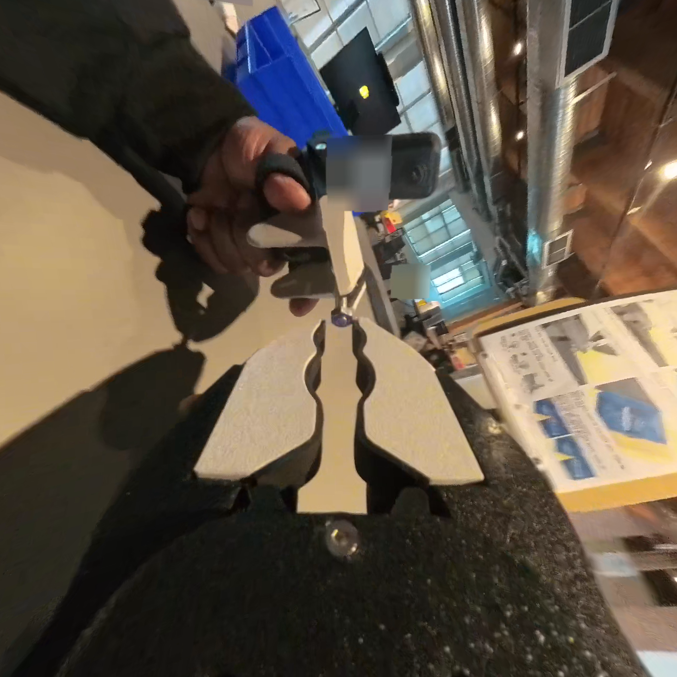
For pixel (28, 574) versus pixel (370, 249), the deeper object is pixel (370, 249).
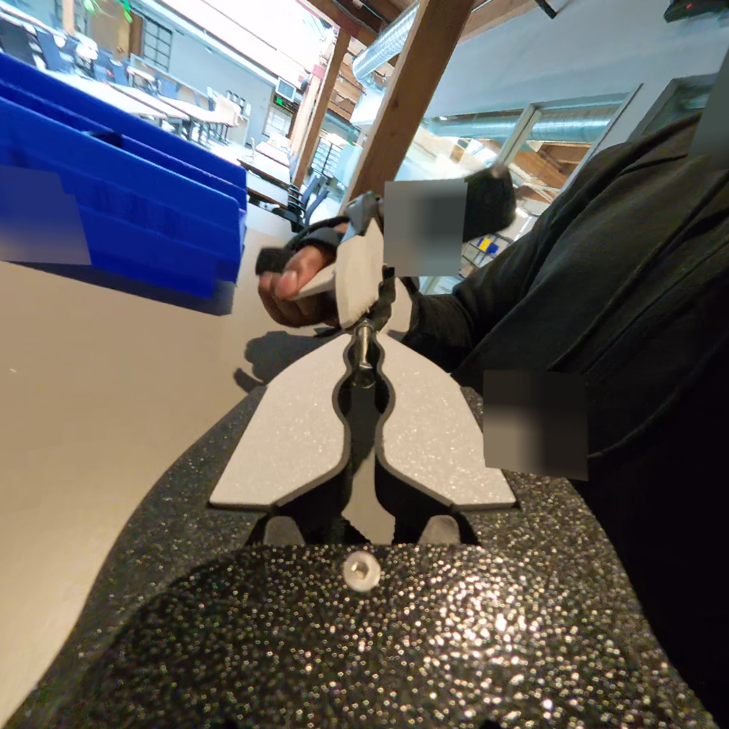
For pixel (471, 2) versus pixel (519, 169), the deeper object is pixel (519, 169).
